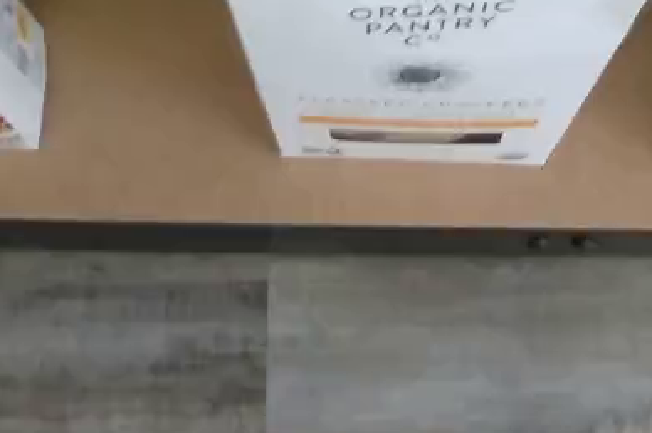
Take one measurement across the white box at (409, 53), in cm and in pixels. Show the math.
Physical size ≈ 11.9 cm
Endpoints: (244, 53), (614, 53)
Size in pixels = 614 − 244 = 370 px
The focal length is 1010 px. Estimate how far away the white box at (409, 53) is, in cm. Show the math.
Distance from the camera = focal length × physical size / size in pixels = 1010 × 11.9 / 370 = 32.5 cm
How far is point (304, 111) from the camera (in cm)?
39.3
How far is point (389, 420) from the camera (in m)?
0.523
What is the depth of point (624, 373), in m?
0.514
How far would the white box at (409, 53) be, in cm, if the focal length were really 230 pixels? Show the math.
Distance from the camera = focal length × physical size / size in pixels = 230 × 11.9 / 370 = 7.4 cm
